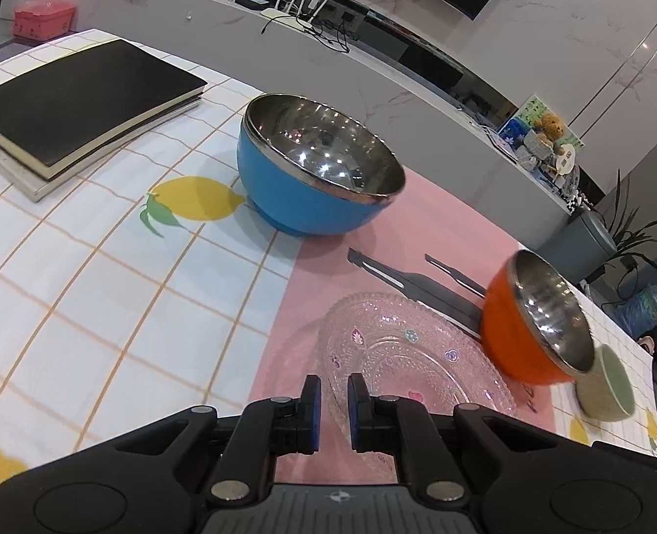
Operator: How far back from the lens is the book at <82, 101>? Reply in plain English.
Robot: 0.218 m or so.
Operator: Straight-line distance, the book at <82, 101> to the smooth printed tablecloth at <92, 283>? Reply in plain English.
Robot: The distance is about 0.161 m.
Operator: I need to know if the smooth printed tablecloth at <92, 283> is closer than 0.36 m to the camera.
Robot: yes
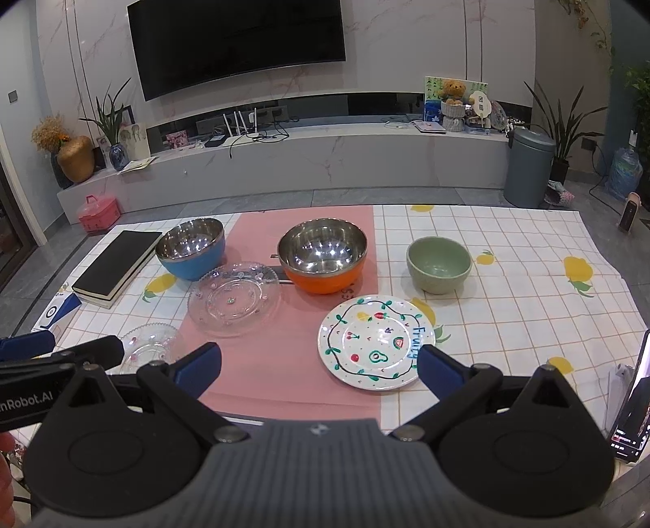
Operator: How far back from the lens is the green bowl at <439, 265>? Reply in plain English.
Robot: 0.425 m or so.
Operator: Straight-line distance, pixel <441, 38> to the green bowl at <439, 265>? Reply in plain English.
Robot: The distance is about 1.487 m.
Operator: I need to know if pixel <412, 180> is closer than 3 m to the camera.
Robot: yes
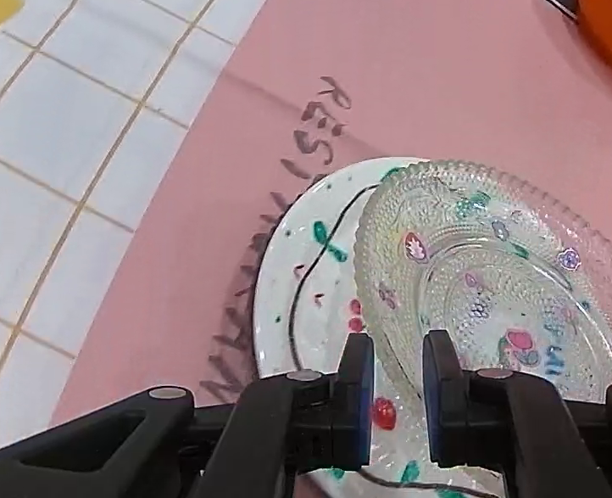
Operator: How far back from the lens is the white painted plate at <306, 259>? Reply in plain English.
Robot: 0.211 m or so.
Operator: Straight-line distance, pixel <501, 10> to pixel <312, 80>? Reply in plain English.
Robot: The distance is about 0.150 m.
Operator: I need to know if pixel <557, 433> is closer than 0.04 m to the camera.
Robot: no
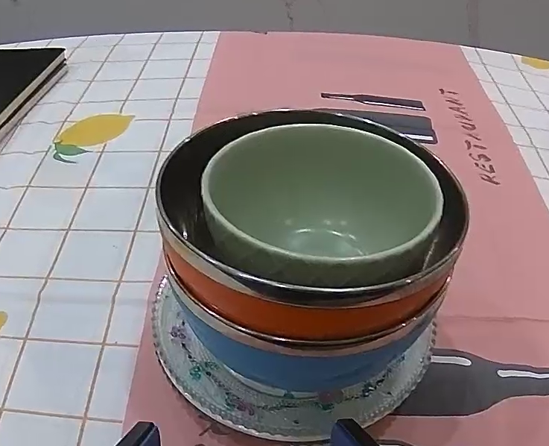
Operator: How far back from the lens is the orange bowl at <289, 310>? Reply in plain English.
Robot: 0.181 m or so.
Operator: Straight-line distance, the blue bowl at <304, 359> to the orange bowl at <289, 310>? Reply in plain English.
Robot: The distance is about 0.025 m.
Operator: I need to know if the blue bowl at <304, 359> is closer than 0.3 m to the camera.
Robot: yes
